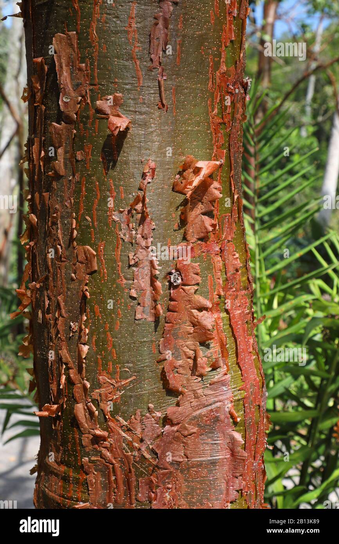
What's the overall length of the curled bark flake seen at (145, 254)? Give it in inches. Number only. 8.6
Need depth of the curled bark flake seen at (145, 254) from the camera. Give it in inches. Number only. 39.2
